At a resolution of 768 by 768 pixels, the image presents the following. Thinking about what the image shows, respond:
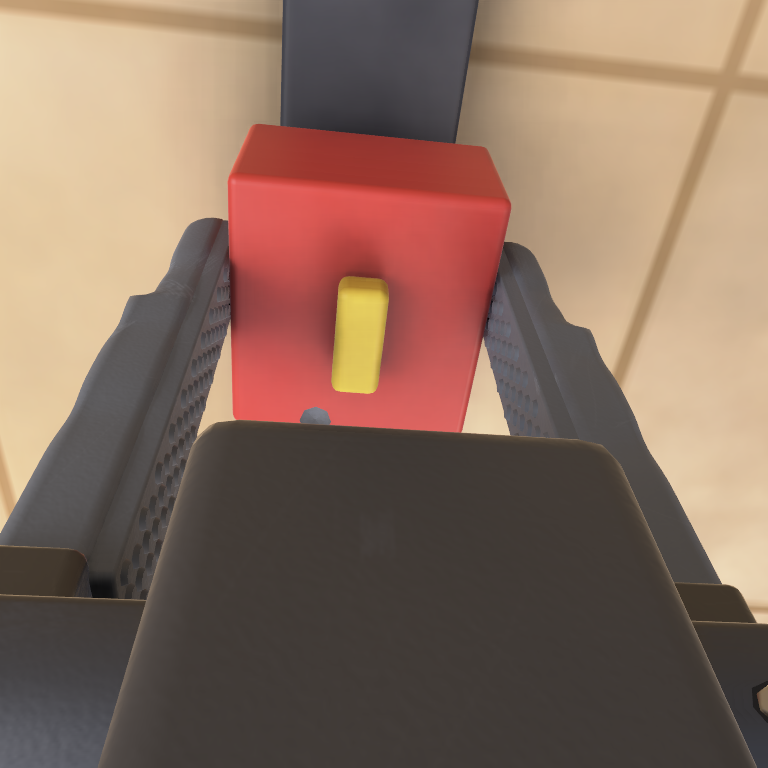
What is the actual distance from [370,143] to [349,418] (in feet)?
0.204

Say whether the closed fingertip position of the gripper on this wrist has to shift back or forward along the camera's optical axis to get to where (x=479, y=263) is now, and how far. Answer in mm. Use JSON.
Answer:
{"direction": "back", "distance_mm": 22}

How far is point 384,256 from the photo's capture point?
0.143 metres

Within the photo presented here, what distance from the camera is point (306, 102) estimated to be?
17.6 cm

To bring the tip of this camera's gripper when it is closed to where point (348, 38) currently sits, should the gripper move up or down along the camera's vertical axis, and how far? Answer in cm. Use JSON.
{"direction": "up", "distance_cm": 5.3}

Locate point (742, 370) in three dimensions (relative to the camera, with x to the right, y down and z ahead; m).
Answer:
(0.125, -0.005, 0.248)

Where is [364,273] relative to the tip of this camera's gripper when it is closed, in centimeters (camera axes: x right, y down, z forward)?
(0.1, 0.5, -2.1)

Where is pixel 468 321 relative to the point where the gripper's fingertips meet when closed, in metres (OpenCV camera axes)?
(0.023, 0.015, -0.014)

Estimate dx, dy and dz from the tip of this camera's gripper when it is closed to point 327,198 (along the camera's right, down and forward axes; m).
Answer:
(-0.005, -0.007, -0.031)

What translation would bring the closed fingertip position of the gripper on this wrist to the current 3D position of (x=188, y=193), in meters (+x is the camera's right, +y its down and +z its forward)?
(-0.051, -0.027, 0.041)

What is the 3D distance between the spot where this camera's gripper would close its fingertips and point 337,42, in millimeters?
53

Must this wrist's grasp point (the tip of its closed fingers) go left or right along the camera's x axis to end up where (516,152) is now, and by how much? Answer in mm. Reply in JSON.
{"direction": "right", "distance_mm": 43}

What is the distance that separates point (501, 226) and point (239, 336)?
0.195 feet

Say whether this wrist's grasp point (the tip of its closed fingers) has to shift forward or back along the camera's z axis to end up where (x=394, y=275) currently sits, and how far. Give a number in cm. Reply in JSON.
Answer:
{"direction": "back", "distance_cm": 2.1}

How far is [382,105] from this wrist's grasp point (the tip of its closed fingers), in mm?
42

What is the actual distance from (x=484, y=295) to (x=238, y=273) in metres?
0.051

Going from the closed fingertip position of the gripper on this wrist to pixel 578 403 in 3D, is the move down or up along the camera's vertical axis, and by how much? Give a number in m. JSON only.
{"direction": "down", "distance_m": 0.031}

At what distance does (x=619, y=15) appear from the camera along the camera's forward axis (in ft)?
0.597

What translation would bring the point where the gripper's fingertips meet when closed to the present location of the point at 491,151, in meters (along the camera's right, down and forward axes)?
(0.036, -0.038, 0.035)

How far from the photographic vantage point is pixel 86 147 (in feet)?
0.651
